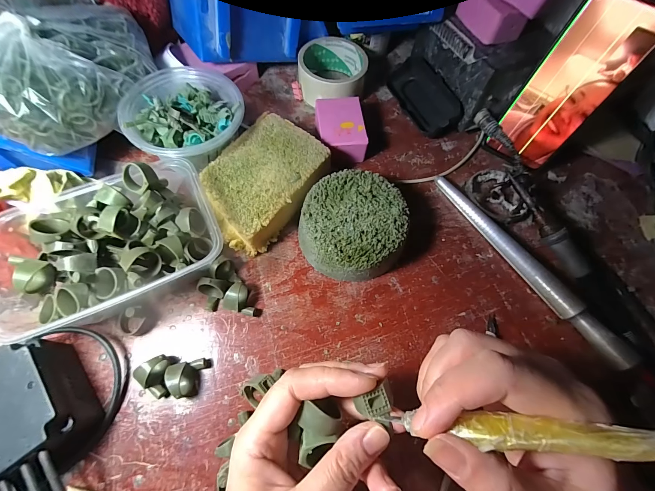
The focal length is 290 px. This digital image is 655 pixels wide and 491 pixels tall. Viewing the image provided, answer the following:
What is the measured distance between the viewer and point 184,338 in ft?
0.859

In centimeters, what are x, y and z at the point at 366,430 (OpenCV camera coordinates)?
(2.1, 10.1, 15.9)

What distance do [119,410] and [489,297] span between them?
347mm

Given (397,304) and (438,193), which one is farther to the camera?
(438,193)

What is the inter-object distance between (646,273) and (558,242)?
119mm

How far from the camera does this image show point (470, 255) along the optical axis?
0.309 m

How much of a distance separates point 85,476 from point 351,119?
39.8 cm

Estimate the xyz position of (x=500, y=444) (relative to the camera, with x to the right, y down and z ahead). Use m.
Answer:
(0.071, 0.082, 0.119)

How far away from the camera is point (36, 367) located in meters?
0.205

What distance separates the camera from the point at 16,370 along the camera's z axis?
20.1 centimetres

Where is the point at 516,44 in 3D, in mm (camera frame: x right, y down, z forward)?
(203, -216, 313)

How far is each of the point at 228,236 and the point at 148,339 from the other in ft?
0.378

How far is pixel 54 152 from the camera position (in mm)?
266

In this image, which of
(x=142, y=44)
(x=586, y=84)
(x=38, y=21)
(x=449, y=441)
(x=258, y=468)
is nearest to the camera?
(x=449, y=441)

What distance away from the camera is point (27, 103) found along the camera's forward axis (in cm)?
23.2

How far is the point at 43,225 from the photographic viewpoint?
9.04 inches

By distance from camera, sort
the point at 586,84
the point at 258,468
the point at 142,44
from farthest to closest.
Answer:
the point at 142,44
the point at 586,84
the point at 258,468

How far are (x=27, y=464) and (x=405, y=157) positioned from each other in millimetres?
419

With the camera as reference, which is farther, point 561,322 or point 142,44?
point 142,44

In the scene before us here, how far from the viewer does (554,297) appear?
27.8 cm

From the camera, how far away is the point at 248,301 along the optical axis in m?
0.277

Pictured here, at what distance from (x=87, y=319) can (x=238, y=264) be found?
0.443 ft

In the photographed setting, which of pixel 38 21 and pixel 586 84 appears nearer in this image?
pixel 38 21
